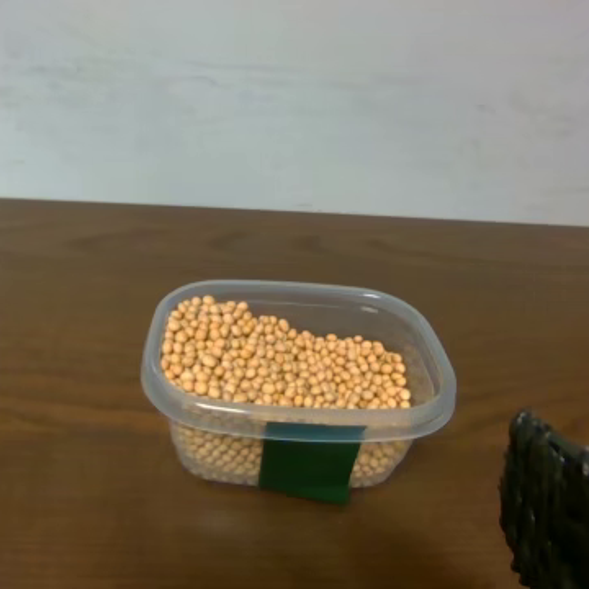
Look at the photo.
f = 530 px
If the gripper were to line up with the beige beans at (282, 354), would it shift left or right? right
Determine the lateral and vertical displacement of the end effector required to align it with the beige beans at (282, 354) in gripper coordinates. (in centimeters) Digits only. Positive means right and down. 3.0, 8.9
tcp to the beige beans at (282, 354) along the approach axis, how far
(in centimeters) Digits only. 19.3
